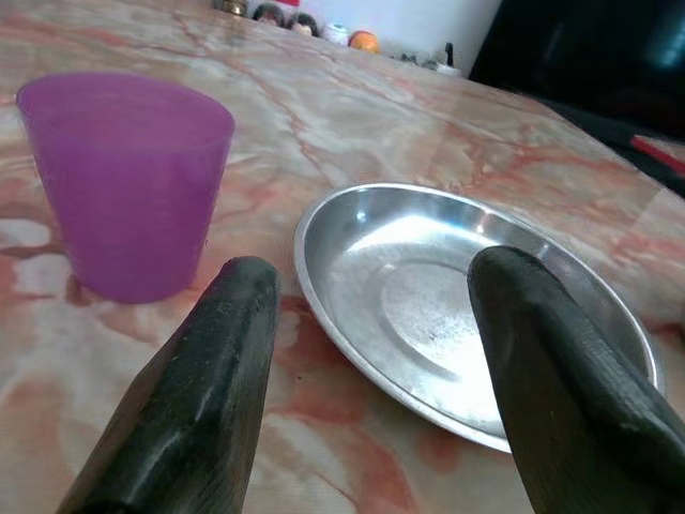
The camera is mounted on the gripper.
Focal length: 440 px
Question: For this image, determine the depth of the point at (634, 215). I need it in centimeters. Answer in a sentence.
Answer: I'd say 49.6 cm.

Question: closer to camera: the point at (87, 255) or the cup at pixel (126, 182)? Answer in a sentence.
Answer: The cup at pixel (126, 182) is closer.

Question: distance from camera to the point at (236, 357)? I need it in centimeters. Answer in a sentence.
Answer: The camera is 6.5 cm from the point at (236, 357).

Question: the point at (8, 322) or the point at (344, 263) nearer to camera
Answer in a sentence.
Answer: The point at (8, 322) sits closer.

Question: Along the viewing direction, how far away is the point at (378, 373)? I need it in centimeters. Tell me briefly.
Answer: 16.7 cm, roughly.

